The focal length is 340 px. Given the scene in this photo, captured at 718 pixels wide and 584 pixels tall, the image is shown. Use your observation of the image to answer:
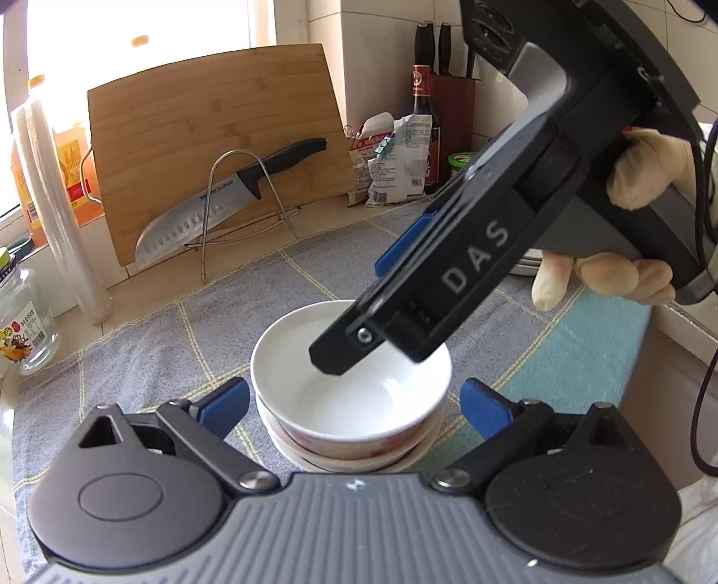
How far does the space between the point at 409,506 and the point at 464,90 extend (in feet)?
2.17

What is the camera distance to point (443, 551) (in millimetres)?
38

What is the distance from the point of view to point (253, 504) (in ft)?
0.16

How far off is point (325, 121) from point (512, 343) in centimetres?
38.0

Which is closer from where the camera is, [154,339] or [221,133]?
[154,339]

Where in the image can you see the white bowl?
(350, 395)

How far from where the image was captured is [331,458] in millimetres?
144

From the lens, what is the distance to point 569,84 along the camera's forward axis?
0.223 feet

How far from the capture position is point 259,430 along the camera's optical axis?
0.23 meters

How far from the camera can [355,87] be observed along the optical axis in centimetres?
50.9

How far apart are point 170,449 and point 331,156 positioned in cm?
44.0

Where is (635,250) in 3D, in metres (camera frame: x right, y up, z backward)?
(0.112, 0.020, -0.097)

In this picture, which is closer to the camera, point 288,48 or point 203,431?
point 203,431

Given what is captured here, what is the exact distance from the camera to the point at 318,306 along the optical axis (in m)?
0.20

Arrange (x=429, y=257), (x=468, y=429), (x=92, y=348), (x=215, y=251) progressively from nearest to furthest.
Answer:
(x=429, y=257), (x=468, y=429), (x=92, y=348), (x=215, y=251)

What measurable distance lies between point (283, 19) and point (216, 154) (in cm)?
33.6

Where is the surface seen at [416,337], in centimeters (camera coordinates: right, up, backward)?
(1.5, -0.9, -8.4)

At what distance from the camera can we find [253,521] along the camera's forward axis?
0.145ft
